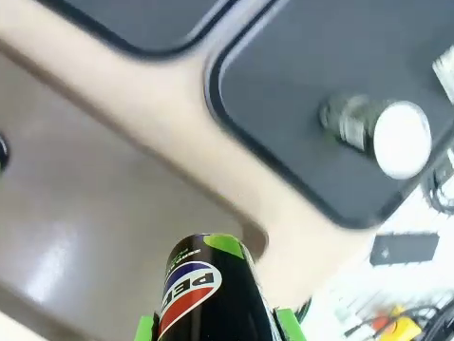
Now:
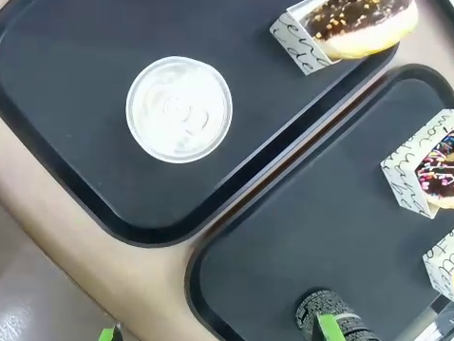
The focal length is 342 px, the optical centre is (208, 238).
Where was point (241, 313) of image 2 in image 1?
[265, 122]
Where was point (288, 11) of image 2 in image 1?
out of view
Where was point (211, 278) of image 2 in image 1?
[229, 87]
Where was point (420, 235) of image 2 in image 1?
[424, 43]
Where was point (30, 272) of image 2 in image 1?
[53, 117]
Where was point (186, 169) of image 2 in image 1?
out of view
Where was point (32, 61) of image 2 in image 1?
out of view
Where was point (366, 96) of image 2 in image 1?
out of view
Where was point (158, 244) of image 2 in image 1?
[172, 58]
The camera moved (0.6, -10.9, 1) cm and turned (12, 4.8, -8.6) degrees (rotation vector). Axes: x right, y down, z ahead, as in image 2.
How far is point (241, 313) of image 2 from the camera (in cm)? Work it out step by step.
In image 1: (265, 122)
Lens distortion: too large to triangulate
Depth by eye: about 32.4 cm
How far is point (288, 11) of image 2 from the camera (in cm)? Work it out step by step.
In image 1: out of view, so can't triangulate
Depth by eye: about 20.2 cm
